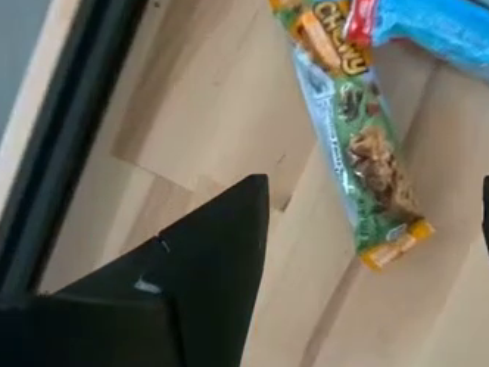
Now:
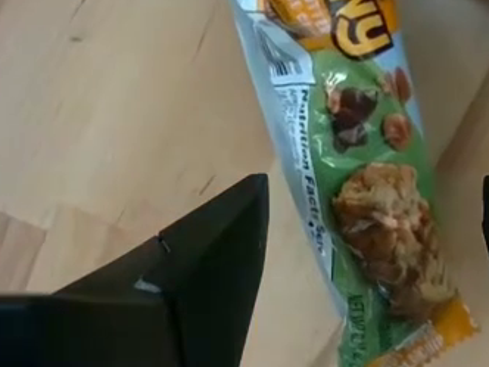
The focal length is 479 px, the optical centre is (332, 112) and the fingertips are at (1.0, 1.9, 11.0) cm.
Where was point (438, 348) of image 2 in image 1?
[412, 244]
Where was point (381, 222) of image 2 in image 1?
[370, 157]
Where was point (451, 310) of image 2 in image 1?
[420, 223]
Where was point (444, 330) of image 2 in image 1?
[416, 235]
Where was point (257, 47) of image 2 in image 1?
[307, 80]
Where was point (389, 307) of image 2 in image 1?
[379, 206]
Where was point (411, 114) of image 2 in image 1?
[381, 102]
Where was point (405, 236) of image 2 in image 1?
[383, 164]
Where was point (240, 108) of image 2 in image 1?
[298, 116]
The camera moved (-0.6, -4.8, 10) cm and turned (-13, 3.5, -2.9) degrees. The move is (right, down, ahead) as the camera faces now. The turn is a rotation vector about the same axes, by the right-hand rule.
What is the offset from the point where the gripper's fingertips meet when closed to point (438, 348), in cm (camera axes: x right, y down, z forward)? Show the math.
In image 1: (412, 244)
Lens distortion: small
Without the rotation = (412, 244) rotated by (13, -3.5, 2.9) degrees = (376, 135)
Disparity in y = 135 − 348 = -213 px
Pixels from centre = 135 − 112 = 23 px
Depth = (focal length × move down − pixels from centre × move ahead) / disparity = (479 × (-4.8) − 23 × 10) / (-213) = (-2299.2 − 230) / (-213) = -2529.2 / (-213) = 11.9 cm
Right of the camera = (x − centre x) × depth / focal length = (438 − 332) × 11.9 / 479 = 2.6 cm
Down from the camera = (y − centre y) × depth / focal length = (348 − 112) × 11.9 / 479 = 5.9 cm
From the fingertips = (right, down, depth) − fingertips = (2.6, 5.9, 11.9) − (1.0, 1.9, 11.0) = (1.6, 4.0, 0.9) cm
Would closing now pinch that exact spot? no
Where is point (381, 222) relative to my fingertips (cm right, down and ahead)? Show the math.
In image 1: (370, 157)
Lens distortion: small
Without the rotation = (370, 157) rotated by (13, -3.5, 2.9) degrees = (341, 49)
Disparity in y = 49 − 222 = -173 px
Pixels from centre = 49 − 112 = -63 px
Depth = (focal length × move down − pixels from centre × move ahead) / disparity = (479 × (-4.8) − (-63) × 10) / (-173) = (-2299.2 − (-630)) / (-173) = -1669.2 / (-173) = 9.6 cm
Right of the camera = (x − centre x) × depth / focal length = (381 − 332) × 9.6 / 479 = 1.0 cm
Down from the camera = (y − centre y) × depth / focal length = (222 − 112) × 9.6 / 479 = 2.2 cm
From the fingertips = (right, down, depth) − fingertips = (1.0, 2.2, 9.6) − (1.0, 1.9, 11.0) = (0.0, 0.3, -1.4) cm
Would closing now pinch that exact spot? yes
